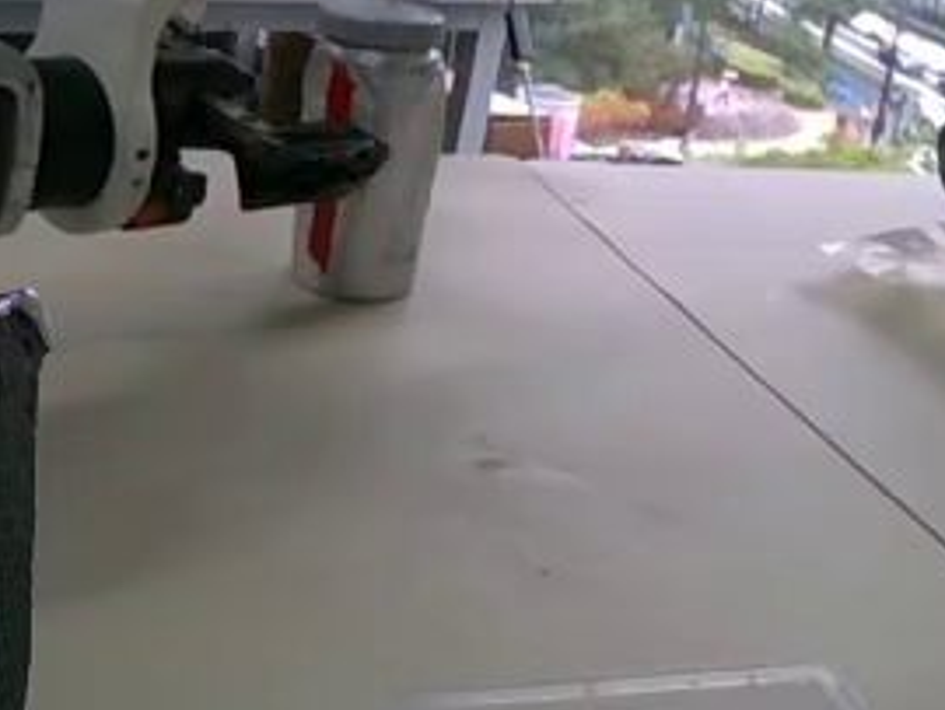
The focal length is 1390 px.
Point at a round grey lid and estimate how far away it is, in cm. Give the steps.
Pixel: (355, 15)
Edges: (319, 14), (441, 28)
Apparent span = sqrt((441 - 319)^2 + (28 - 14)^2) = 123 px
Real span ≈ 4.6 cm
Depth = focal length * real span / apparent span = 1390 * 4.6 / 123 = 52.0 cm
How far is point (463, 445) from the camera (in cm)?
43.1
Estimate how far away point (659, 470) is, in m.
0.440
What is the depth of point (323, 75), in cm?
53.6
